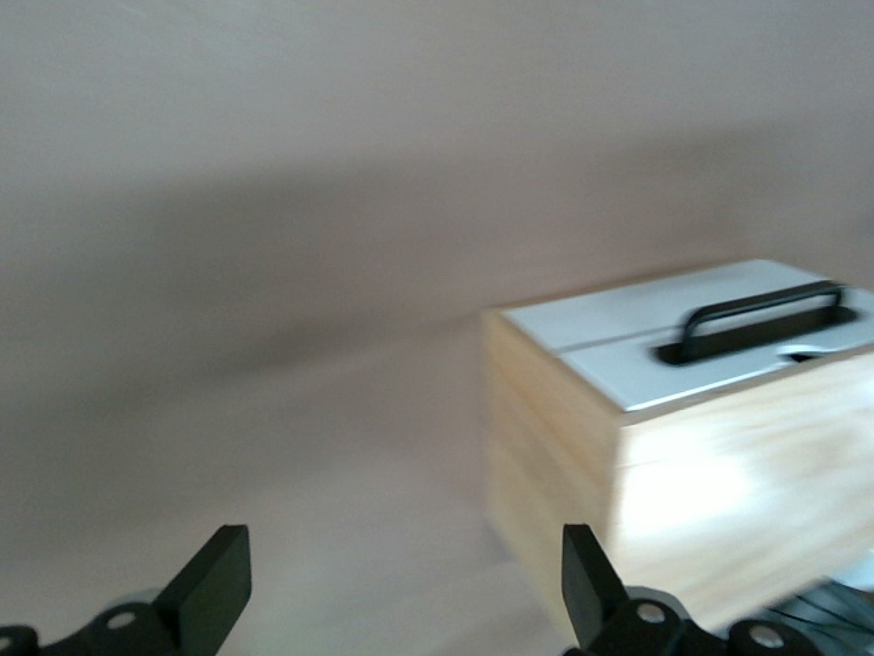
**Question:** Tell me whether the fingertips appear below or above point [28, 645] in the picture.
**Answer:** Above.

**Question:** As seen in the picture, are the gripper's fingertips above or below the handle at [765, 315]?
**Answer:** Below.

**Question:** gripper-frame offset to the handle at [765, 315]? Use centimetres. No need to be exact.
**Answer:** 26 centimetres right, 6 centimetres up, 25 centimetres forward.

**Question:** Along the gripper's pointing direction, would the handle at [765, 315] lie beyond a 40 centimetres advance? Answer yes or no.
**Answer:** no

